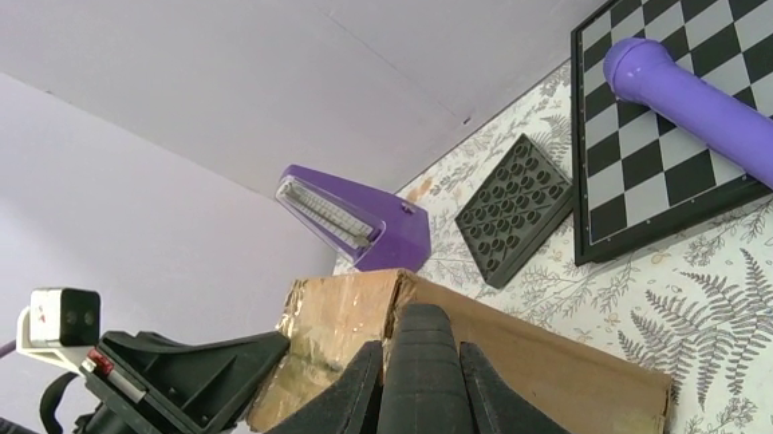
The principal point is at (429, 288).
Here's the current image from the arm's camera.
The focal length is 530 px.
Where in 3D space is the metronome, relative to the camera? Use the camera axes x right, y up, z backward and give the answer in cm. (-8.0, 8.5, -68.4)
